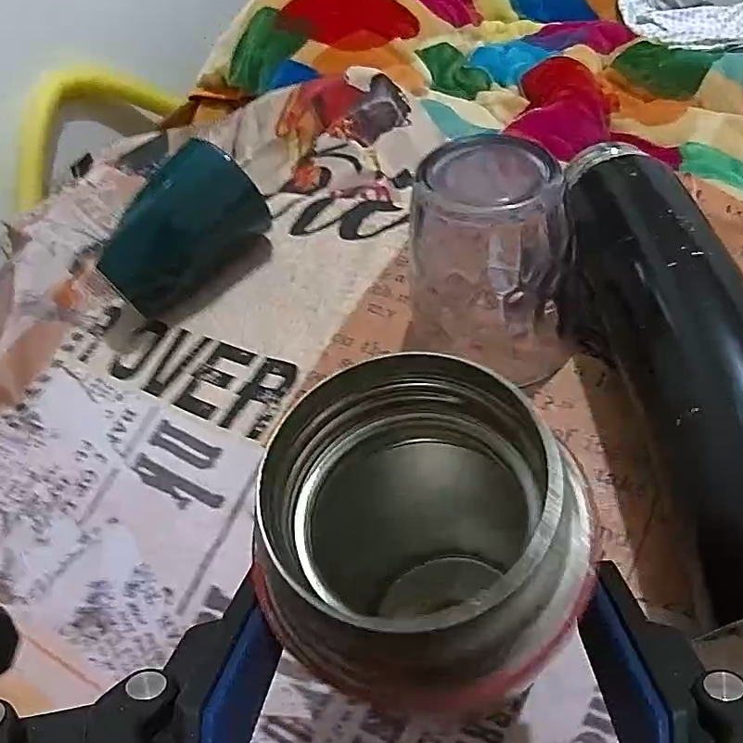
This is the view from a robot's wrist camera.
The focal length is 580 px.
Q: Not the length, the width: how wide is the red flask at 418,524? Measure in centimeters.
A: 5.5 cm
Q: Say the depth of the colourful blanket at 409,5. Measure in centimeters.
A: 58.5 cm
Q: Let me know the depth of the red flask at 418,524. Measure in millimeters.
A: 111 mm
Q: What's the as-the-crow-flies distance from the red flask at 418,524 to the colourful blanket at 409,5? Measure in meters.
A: 0.737 m
